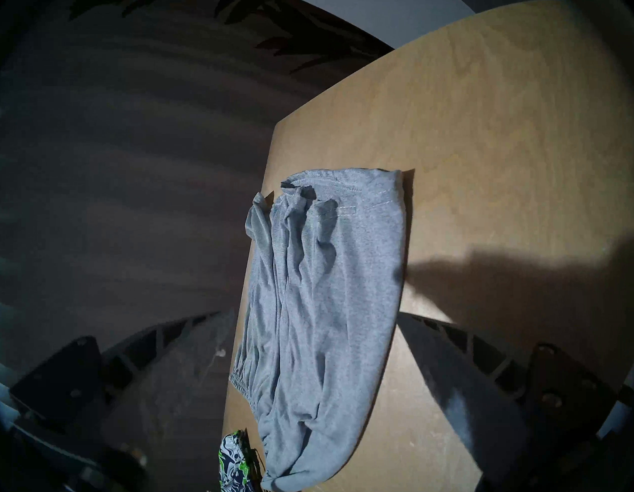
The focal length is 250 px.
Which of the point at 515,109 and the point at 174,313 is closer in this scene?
the point at 515,109

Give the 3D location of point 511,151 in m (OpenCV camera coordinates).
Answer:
(0.093, -0.045, 0.103)

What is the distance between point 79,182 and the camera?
2.488 feet

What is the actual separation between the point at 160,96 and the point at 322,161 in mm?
910

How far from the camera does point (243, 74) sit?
89.1 cm

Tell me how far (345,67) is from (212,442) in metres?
2.16

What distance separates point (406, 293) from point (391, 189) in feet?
0.22

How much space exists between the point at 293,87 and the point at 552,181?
111.6 cm

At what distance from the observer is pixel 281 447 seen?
0.828 ft

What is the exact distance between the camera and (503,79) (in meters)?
0.10

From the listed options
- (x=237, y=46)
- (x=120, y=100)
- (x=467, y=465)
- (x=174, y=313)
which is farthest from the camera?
(x=174, y=313)

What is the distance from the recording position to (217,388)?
1.23 m

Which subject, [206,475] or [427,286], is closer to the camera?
[427,286]

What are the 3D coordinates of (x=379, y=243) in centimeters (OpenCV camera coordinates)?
(4.3, -0.1, 16.8)

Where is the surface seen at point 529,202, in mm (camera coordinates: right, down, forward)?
(93, -19, 95)

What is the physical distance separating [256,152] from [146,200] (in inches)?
18.80

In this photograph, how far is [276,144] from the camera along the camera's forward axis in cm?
49.5

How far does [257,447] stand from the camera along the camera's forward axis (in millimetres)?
375

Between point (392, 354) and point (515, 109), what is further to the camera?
point (392, 354)

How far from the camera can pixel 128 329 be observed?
0.97m

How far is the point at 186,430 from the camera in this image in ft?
3.93

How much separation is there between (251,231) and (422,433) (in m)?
0.42

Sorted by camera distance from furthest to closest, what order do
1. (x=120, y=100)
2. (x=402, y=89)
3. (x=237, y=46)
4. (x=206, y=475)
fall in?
(x=206, y=475) → (x=237, y=46) → (x=120, y=100) → (x=402, y=89)
